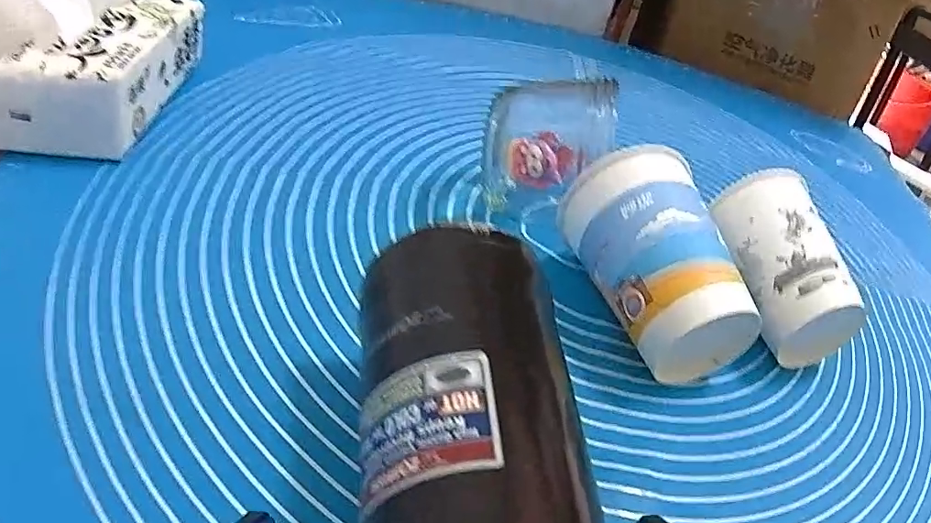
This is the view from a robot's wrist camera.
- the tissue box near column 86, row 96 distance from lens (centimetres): 28.1
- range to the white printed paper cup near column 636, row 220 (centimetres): 25.8
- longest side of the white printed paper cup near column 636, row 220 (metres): 0.098
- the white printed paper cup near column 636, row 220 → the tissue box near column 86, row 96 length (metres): 0.264
